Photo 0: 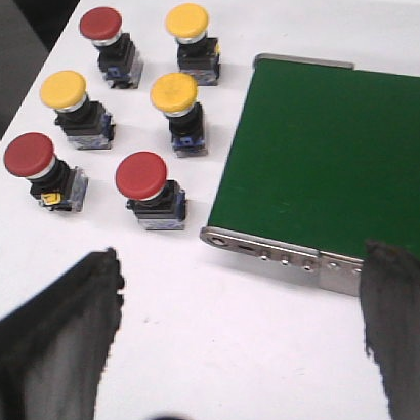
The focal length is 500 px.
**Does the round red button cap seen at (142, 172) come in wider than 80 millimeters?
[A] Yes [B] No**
[B]

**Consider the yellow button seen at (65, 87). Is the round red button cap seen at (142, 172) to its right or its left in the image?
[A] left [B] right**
[B]

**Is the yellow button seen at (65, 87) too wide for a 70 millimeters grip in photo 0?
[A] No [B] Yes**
[A]

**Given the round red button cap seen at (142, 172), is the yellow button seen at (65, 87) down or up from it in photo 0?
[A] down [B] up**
[B]

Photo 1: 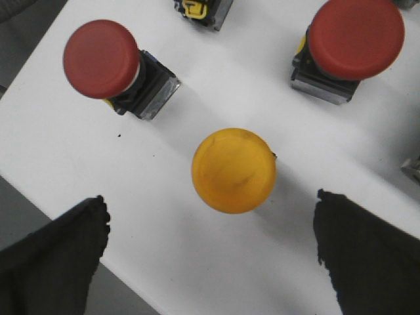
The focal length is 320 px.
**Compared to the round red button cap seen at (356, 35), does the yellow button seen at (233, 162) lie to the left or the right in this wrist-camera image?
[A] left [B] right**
[A]

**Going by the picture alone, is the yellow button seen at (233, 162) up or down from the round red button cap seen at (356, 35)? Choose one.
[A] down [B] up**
[A]

